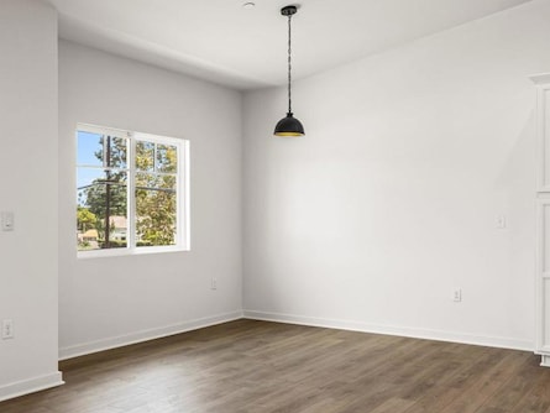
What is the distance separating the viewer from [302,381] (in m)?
4.30

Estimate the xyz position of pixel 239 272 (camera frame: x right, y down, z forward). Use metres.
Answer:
(-0.46, 0.86, 7.19)

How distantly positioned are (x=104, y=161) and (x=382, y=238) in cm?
304

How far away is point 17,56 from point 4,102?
0.37 metres

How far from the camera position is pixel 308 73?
6.67 metres

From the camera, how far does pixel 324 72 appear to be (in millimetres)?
6630

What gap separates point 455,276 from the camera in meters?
5.70

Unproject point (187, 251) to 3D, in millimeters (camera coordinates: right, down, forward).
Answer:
(-1006, 518, 6362)

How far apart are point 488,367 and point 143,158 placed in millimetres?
3919

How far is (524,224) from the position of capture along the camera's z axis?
5.34m

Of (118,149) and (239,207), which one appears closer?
(118,149)

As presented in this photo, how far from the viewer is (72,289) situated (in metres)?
5.07

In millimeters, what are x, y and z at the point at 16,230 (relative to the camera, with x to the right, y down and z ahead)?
(-1877, 176, 4016)

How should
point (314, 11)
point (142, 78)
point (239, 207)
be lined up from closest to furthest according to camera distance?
point (314, 11), point (142, 78), point (239, 207)

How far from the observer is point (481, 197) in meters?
5.58

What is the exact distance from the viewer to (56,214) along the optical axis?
14.1 feet

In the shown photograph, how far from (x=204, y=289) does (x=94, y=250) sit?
1.61m

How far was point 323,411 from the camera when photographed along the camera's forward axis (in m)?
3.62

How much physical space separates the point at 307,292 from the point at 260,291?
70 cm

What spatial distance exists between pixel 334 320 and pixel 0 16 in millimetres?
4509

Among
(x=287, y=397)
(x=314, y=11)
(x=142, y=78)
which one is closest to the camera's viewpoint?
(x=287, y=397)

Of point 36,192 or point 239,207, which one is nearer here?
point 36,192

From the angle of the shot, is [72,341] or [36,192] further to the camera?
[72,341]
